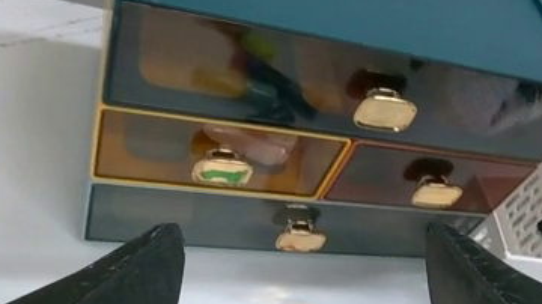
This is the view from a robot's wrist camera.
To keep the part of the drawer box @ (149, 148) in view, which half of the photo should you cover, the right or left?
right
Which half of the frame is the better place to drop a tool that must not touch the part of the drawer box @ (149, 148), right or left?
right
